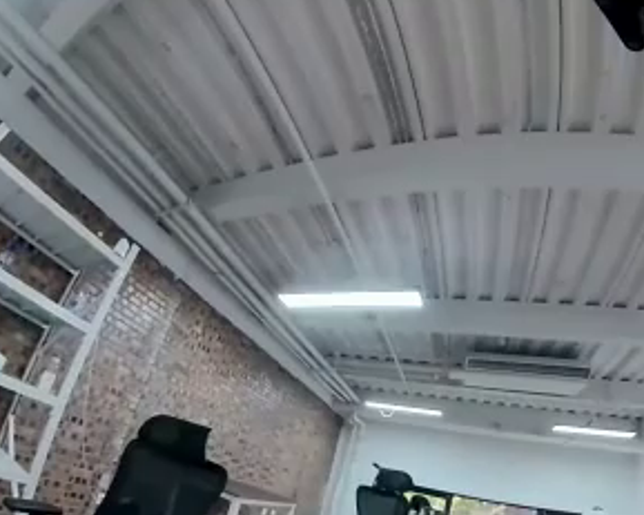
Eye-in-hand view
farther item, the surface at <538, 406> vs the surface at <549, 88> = The surface at <538, 406>.
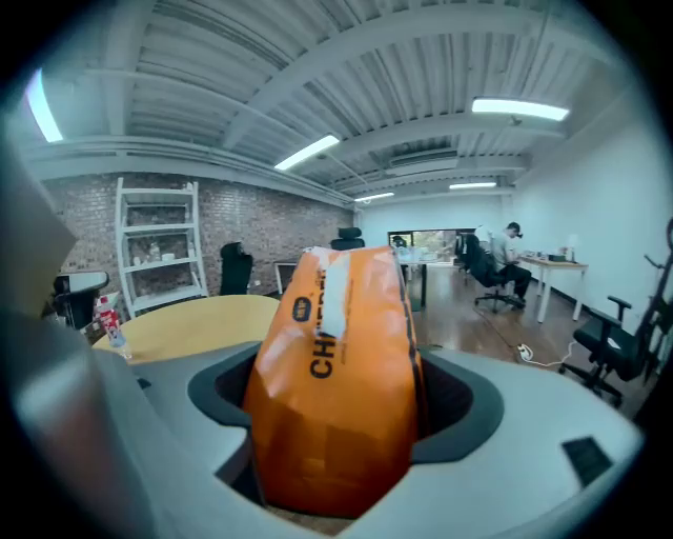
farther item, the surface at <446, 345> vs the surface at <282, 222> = The surface at <282, 222>.
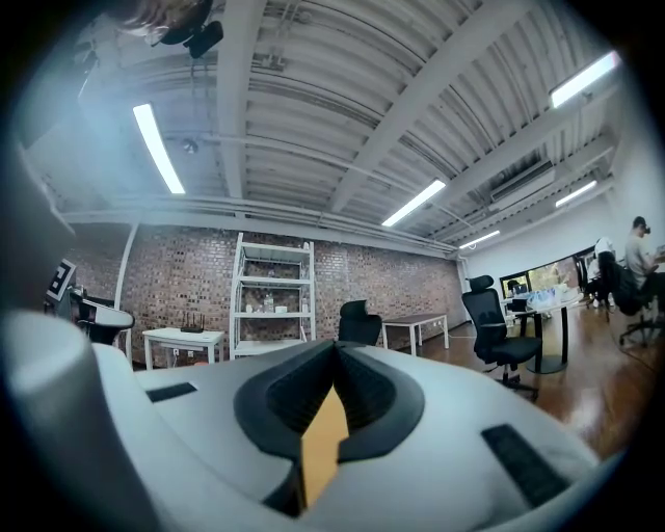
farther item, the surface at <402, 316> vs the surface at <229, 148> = The surface at <402, 316>.
